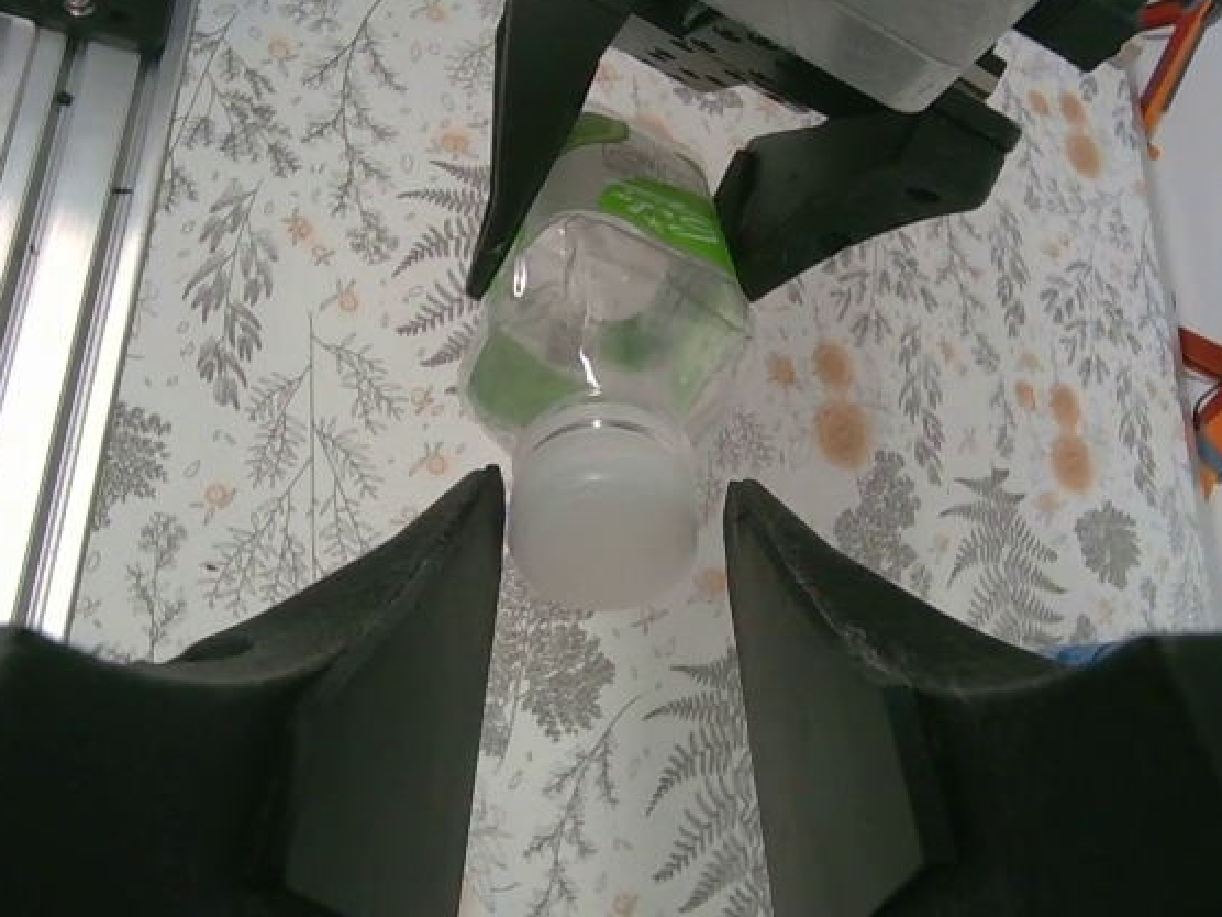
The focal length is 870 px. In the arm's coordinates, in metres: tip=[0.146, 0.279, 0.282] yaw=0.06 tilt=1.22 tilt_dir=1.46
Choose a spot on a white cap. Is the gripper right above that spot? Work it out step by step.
White cap: at (603, 504)
Where the gripper would land: (613, 496)
Gap right in the picture ≈ -0.004 m
Gap up in the picture ≈ -0.002 m
Picture right, in the arm's axes = (cos(yaw), sin(yaw)) = (cos(0.06), sin(0.06)) = (0.998, 0.060)
Picture up, in the arm's axes = (-sin(yaw), cos(yaw)) = (-0.060, 0.998)
Move = gap right × picture right + gap up × picture up = -0.004 × (0.998, 0.060) + (-0.002) × (-0.060, 0.998) = (-0.004, -0.002) m
Target = tip + move = (0.146, 0.279) + (-0.004, -0.002) = (0.142, 0.277) m
Length of the move = √((-0.004)² + (-0.002)²) = 0.004 m
Lined up (within 0.02 m)? 0.004 < 0.02, so yes
